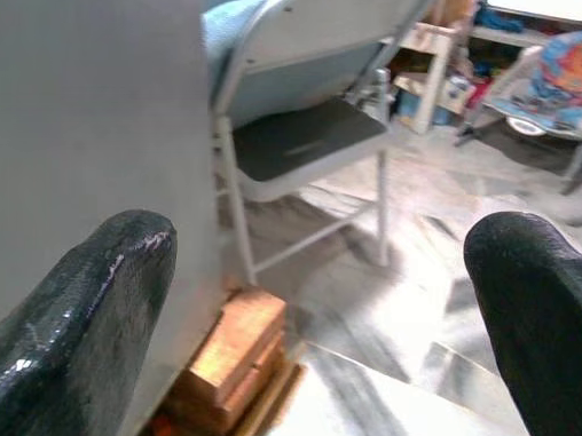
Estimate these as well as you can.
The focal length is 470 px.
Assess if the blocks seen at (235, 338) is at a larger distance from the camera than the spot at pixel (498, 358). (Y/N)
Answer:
Y
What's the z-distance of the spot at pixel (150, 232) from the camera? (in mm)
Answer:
Estimated at 87 millimeters.
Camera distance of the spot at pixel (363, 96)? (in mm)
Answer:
Depth: 1115 millimeters.
